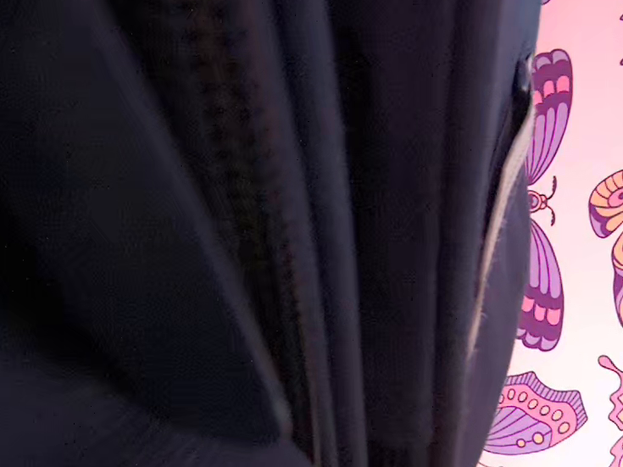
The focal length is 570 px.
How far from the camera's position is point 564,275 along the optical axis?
651 millimetres

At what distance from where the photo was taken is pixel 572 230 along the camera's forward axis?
652mm

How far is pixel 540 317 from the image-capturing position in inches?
25.92

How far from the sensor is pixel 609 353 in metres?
0.625

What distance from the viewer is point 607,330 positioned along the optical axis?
0.628 meters

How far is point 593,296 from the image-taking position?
637 millimetres

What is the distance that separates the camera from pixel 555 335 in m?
0.650

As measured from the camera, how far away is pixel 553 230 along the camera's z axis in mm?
659

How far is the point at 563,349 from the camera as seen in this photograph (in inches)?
25.43

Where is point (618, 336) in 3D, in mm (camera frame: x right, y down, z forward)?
(353, 112, 623)

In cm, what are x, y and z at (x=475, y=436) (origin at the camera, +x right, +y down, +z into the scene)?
(3.1, 3.6, 10.4)
